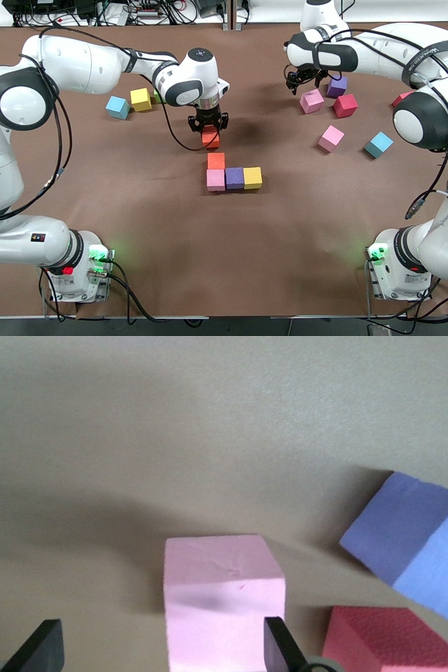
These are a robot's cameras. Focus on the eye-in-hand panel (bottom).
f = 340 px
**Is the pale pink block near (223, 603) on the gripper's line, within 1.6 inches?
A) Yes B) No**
A

